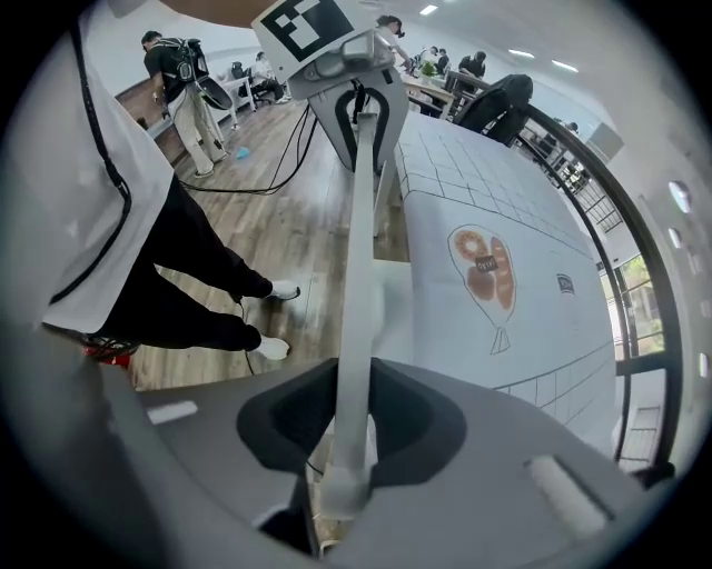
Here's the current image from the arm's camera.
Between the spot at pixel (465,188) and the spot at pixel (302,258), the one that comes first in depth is the spot at pixel (465,188).
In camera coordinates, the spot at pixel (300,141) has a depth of 1624 millimetres.
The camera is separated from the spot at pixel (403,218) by 1236 millimetres.
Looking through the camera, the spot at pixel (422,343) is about 187 millimetres away.
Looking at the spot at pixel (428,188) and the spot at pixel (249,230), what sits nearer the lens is the spot at pixel (428,188).
